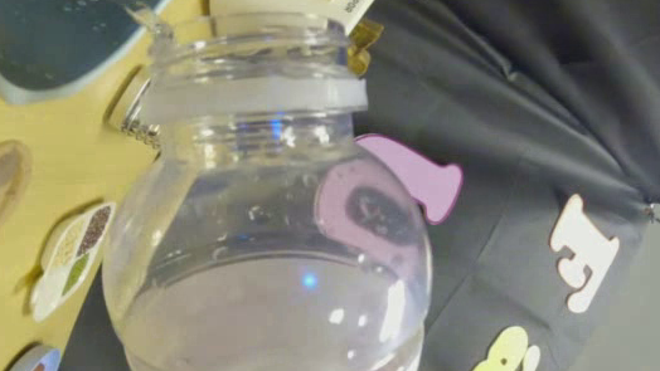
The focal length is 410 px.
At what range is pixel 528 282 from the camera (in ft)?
3.377

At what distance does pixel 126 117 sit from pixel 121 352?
0.607 m

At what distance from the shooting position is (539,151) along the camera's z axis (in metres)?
1.018

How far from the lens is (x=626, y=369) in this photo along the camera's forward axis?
3.527 ft

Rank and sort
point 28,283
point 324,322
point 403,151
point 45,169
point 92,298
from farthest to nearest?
point 403,151
point 92,298
point 28,283
point 45,169
point 324,322

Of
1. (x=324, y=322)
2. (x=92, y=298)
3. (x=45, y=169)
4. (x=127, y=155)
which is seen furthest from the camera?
(x=92, y=298)

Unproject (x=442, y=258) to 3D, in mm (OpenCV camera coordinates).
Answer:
(268, 190, 935)

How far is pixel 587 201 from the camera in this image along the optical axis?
1.085m

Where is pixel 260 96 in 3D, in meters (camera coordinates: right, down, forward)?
(-0.011, -0.017, 0.067)

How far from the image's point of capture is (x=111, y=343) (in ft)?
2.221

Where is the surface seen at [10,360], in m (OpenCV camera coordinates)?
(-0.376, 0.219, 0.335)

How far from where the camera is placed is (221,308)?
0.204 feet

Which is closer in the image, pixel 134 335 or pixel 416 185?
pixel 134 335

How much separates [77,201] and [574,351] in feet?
4.807

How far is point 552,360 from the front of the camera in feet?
3.572

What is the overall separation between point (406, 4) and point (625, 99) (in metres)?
0.607

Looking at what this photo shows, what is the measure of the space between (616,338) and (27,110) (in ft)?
5.365

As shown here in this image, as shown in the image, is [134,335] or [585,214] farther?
[585,214]

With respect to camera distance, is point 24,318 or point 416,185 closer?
point 24,318

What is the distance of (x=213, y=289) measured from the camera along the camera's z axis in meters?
0.063

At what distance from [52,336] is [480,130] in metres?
1.005

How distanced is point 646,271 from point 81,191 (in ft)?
5.376

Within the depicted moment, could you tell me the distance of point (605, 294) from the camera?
114.3 centimetres
